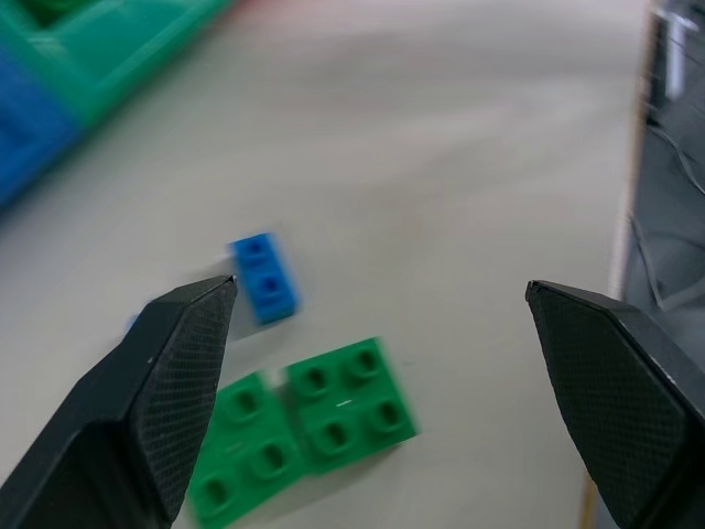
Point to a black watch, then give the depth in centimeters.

I'd need a view that shows the black watch, and this one doesn't.

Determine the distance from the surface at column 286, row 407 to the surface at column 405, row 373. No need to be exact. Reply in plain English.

4 cm or so.

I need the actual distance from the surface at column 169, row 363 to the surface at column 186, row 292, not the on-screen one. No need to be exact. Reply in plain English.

It comes to 2 cm.

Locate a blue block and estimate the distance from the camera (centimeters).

column 266, row 279, 15 cm

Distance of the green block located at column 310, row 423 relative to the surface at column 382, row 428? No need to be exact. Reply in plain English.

Around 2 cm, point to point.

